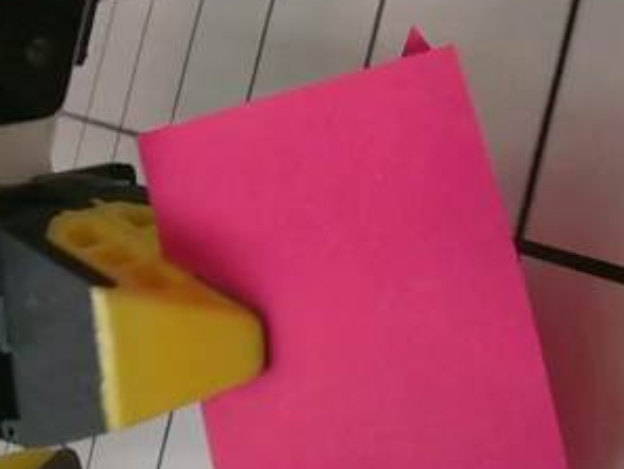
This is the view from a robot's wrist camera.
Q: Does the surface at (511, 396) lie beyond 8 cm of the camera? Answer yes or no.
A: Yes.
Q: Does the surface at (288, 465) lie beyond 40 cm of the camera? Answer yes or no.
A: No.
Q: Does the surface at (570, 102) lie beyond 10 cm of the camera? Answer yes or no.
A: Yes.
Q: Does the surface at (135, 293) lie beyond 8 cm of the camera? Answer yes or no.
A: Yes.
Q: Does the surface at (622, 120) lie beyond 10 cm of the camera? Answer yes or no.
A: Yes.
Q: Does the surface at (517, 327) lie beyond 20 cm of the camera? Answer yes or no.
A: No.
